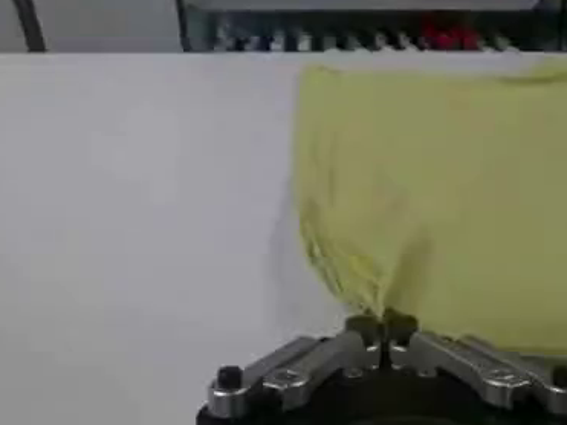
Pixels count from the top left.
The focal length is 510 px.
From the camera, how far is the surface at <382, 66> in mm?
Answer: roughly 583 mm
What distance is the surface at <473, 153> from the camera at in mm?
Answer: roughly 393 mm
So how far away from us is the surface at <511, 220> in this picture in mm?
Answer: roughly 319 mm
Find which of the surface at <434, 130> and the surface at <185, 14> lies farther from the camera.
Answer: the surface at <185, 14>
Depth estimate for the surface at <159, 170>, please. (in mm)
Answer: roughly 405 mm
